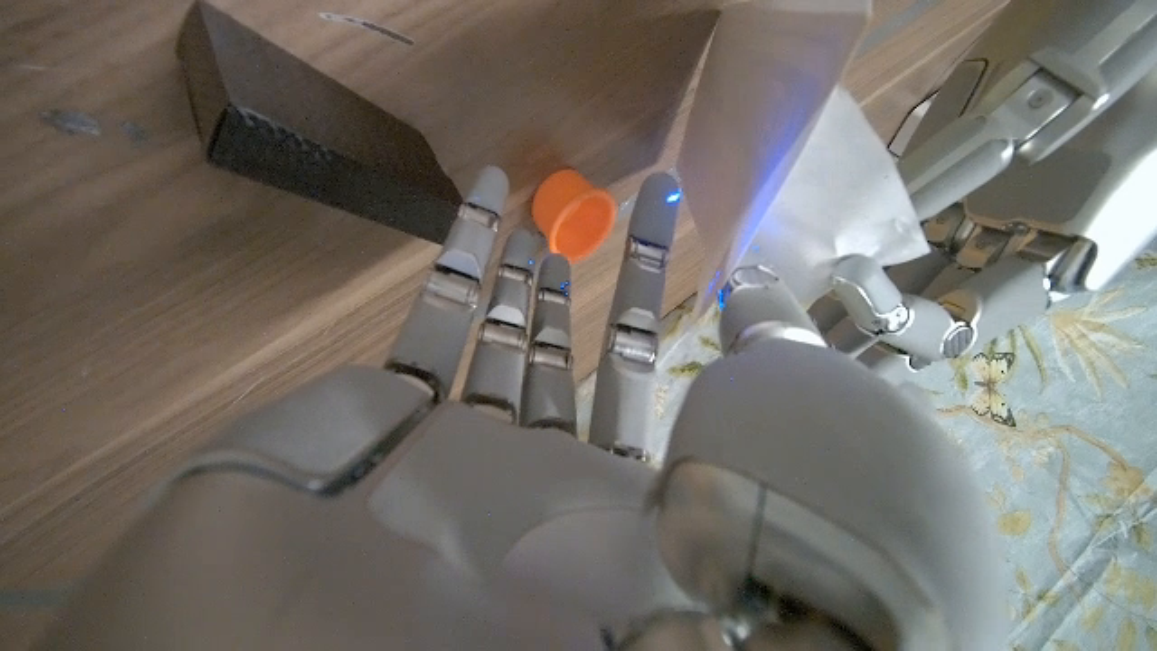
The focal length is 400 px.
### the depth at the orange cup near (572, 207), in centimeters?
27.8 centimeters

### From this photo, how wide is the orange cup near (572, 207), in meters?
0.061 meters

